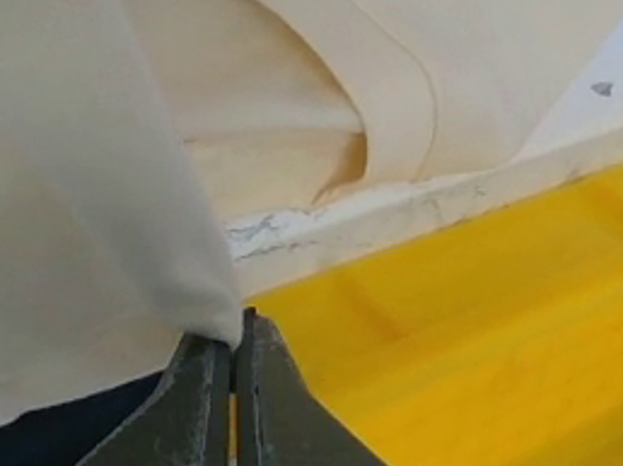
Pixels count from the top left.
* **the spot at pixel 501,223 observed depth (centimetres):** 36
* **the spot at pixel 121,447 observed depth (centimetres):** 9
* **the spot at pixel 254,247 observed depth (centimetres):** 30
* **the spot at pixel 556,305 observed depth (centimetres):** 30
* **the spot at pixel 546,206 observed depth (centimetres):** 37
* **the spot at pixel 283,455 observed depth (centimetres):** 9
